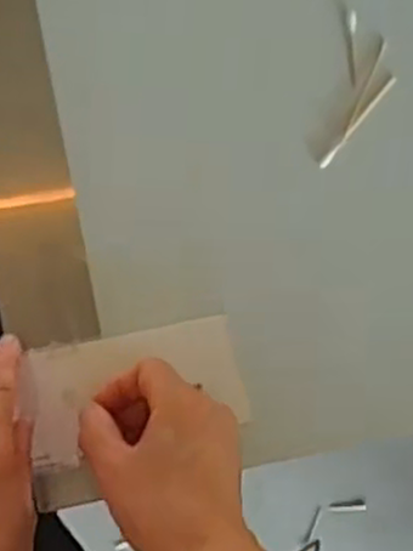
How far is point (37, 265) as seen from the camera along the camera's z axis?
1.665ft

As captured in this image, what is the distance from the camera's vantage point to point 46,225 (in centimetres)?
50.8

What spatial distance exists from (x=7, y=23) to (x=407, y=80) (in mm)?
227

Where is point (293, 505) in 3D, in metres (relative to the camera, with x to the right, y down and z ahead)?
(0.090, 0.241, 0.958)

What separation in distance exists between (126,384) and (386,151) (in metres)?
0.202

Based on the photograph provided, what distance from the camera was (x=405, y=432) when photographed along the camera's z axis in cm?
52.7

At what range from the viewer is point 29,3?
0.519 metres

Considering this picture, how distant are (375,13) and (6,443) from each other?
0.318 meters

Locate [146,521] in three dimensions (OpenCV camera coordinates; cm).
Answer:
(-2.7, 11.1, 41.3)

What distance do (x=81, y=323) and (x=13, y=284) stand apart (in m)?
0.042

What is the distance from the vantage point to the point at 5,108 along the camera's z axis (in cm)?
51.5

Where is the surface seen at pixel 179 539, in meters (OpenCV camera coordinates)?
(-0.012, 0.116, 0.402)

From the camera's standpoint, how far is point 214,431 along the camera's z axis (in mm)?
440

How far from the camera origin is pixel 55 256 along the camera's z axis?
509 millimetres

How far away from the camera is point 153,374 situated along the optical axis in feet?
1.522

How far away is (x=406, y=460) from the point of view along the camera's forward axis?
3.174 feet
